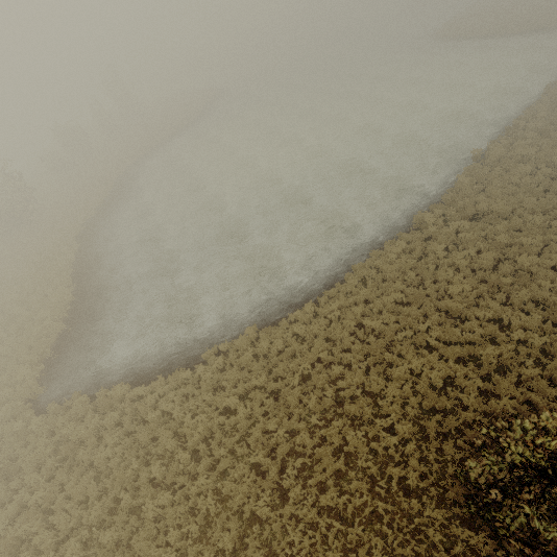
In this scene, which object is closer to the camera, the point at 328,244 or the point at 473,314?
the point at 473,314

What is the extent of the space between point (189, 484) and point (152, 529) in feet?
4.97

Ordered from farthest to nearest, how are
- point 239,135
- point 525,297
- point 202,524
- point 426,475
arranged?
point 239,135, point 525,297, point 202,524, point 426,475

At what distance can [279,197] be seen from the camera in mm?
25243

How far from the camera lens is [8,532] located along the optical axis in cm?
1129

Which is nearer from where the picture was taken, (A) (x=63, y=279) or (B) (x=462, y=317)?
(B) (x=462, y=317)

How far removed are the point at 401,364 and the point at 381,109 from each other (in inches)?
1165

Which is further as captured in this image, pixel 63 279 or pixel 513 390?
pixel 63 279

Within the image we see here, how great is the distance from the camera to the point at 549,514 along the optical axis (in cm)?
601

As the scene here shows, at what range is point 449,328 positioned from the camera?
1227 cm

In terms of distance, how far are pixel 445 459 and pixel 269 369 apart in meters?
7.02

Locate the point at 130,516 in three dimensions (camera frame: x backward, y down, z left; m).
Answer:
(-10.81, 7.78, 4.77)

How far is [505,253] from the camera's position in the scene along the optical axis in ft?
47.2

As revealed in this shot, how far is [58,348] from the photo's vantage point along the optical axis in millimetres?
18925

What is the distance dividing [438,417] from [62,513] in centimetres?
1315

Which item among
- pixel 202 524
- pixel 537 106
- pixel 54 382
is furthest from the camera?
pixel 537 106

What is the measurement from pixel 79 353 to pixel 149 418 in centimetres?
782

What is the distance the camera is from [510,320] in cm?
1190

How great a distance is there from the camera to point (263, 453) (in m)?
10.9
